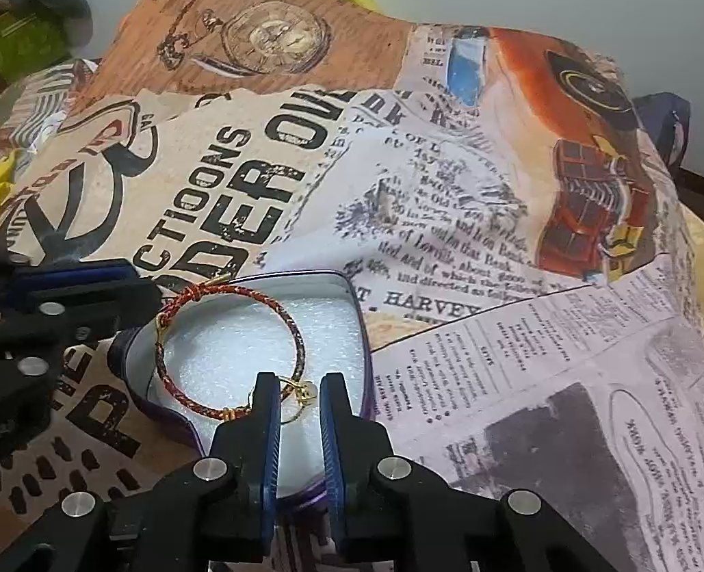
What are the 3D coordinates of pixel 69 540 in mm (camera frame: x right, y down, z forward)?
(-43, 41, 47)

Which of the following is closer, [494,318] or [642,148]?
[494,318]

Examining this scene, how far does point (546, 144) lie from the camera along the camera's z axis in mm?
390

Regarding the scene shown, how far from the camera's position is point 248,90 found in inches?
14.49

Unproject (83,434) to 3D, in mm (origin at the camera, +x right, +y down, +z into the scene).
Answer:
(-118, 68, 153)

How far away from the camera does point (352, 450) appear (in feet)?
0.274

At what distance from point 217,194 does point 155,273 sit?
0.205 feet

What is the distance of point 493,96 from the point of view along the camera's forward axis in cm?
43.8

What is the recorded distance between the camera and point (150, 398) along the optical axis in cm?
14.2

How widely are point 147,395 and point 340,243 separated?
120mm

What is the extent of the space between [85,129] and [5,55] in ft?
3.948

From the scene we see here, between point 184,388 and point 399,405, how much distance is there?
3.47 inches

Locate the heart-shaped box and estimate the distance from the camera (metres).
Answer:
(265, 352), 0.163 metres

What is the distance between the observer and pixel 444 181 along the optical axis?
261 millimetres

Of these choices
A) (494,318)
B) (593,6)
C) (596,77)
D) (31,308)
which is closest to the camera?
(31,308)

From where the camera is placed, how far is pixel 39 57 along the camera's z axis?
3.578 ft

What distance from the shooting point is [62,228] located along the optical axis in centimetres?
21.2

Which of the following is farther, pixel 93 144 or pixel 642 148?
pixel 642 148

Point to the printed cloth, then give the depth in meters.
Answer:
[546,310], 0.209 meters
